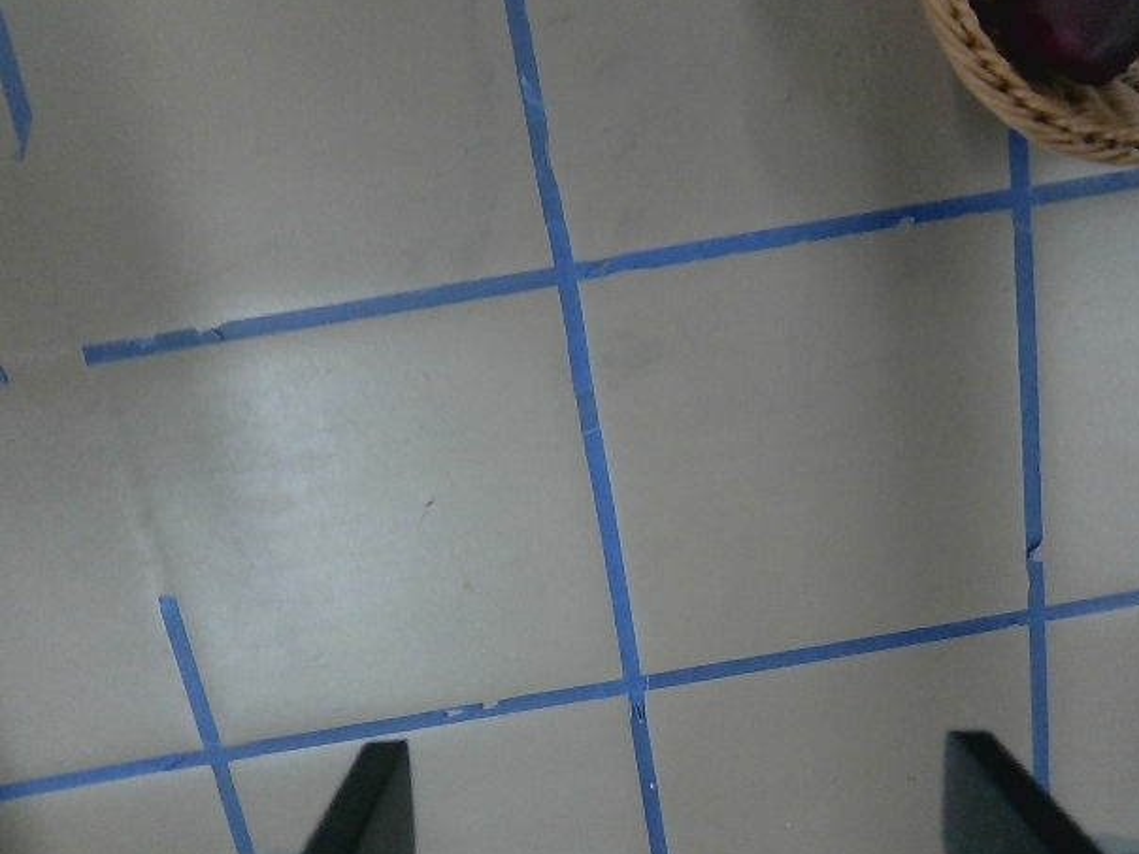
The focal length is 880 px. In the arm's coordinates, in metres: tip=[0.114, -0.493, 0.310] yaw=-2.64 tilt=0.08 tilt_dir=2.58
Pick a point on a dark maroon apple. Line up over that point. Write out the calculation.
Dark maroon apple: pixel (1079, 34)
Where the gripper would land: (606, 442)
Gap right in the picture ≈ 0.204 m
Gap up in the picture ≈ 0.185 m
Picture right, in the arm's axes = (cos(yaw), sin(yaw)) = (cos(-2.64), sin(-2.64)) = (-0.877, -0.481)
Picture up, in the arm's axes = (-sin(yaw), cos(yaw)) = (0.481, -0.877)
Move = gap right × picture right + gap up × picture up = 0.204 × (-0.877, -0.481) + 0.185 × (0.481, -0.877) = (-0.090, -0.260) m
Target = tip + move = (0.114, -0.493) + (-0.090, -0.260) = (0.024, -0.753) m
Distance to move = √((-0.090)² + (-0.260)²) = 0.275 m
Lined up to begin with (within 0.02 m)? 0.275 ≥ 0.02, so no
